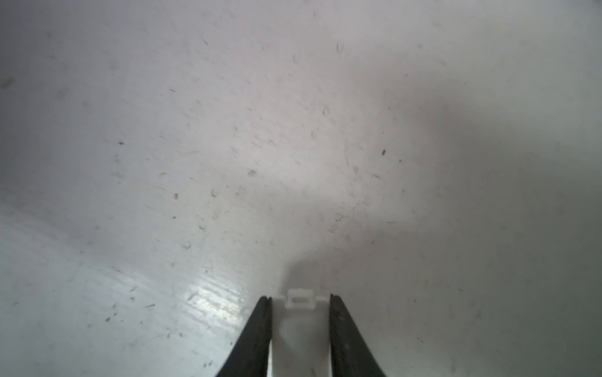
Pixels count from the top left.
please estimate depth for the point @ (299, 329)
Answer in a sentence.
The depth of the point @ (299, 329) is 86 millimeters.
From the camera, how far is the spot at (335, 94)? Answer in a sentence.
The distance between the lens and the spot at (335, 94) is 114 millimeters.
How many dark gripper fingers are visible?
There are two dark gripper fingers.
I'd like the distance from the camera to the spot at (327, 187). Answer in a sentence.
The spot at (327, 187) is at a depth of 112 millimeters.
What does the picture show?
It shows a whitish object between two dark gripper fingers, above a pale, speckled surface.
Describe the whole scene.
A pale, shiny surface fills most of the view, with small dark specks and marks scattered over it. At the bottom, two dark gripper fingers are on either side of a whitish object with a small slot-like detail near its end. Soft shadows fall across the surface.
